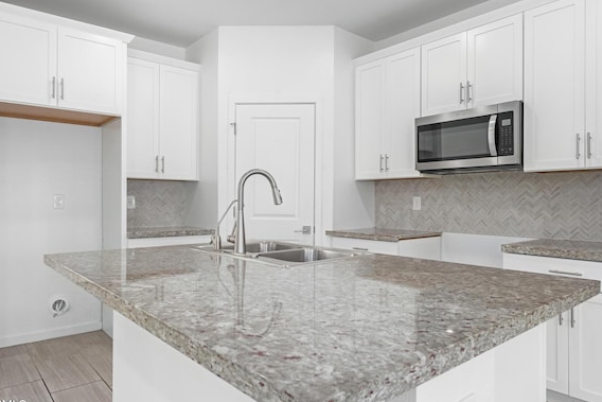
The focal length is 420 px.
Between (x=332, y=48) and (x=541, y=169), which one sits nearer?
(x=541, y=169)

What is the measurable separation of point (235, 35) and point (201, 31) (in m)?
0.36

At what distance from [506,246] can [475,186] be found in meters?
0.88

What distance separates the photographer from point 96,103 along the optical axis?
10.0ft

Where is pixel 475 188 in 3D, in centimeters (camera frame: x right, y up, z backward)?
(135, 10, -330)

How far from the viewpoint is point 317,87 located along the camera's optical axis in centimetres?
365

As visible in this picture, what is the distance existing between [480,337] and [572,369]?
206 cm

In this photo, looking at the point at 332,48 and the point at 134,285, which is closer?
the point at 134,285

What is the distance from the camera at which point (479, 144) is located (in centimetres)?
280

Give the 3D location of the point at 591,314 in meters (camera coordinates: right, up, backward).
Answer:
(1.50, -0.59, -2.22)

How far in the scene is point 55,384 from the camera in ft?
8.45

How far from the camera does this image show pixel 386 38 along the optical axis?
3984 mm

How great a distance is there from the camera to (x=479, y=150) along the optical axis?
9.18 feet

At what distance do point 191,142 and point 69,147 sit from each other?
1006 millimetres

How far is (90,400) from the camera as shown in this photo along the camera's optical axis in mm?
2383

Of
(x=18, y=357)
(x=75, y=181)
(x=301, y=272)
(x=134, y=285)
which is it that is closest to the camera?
(x=134, y=285)

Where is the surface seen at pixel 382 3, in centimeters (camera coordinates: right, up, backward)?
(63, 153, -329)

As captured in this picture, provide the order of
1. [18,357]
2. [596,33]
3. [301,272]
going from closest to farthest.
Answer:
[301,272], [596,33], [18,357]

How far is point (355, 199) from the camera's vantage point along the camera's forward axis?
12.6 feet

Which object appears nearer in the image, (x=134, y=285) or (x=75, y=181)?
(x=134, y=285)

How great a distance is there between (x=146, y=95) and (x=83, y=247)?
140cm

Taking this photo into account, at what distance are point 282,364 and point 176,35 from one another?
394 centimetres

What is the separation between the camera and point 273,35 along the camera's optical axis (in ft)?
12.0
